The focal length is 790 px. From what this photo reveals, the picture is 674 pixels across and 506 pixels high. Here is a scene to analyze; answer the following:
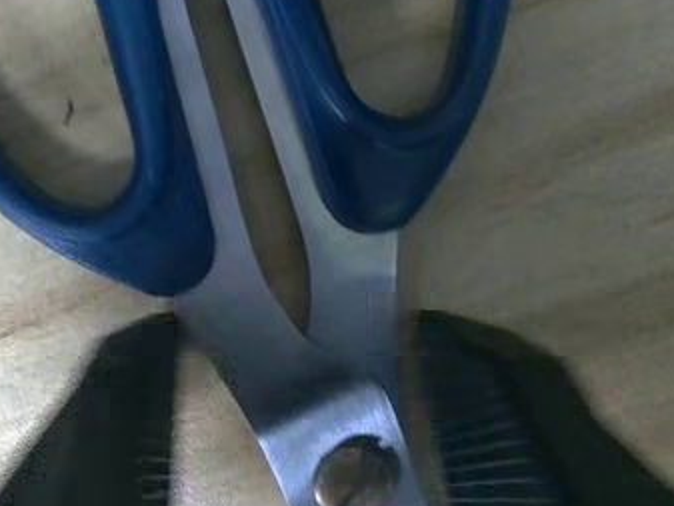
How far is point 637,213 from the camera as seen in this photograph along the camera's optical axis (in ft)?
0.37

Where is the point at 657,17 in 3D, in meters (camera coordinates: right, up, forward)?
(0.043, 0.032, 0.112)

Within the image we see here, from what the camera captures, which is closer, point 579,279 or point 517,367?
point 517,367

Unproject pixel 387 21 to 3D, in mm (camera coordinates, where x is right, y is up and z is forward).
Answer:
(6, 30, 104)

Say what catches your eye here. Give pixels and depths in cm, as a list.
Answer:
- scissors [259, 163]: 9.9 cm

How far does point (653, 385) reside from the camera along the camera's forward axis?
4.48 inches

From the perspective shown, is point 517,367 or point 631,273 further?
point 631,273

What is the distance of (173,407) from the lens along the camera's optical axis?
93 mm

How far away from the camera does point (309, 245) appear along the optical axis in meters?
0.10

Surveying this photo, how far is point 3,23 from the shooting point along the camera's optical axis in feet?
0.31

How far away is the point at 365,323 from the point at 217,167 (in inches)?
1.08

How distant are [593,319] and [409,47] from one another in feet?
0.14

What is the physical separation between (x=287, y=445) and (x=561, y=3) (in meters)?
0.07

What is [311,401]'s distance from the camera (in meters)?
0.10

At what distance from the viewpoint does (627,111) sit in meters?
0.11

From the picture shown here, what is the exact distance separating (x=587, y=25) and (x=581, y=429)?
0.06m

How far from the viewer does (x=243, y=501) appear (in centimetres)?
10.1

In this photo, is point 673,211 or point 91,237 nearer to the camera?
point 91,237
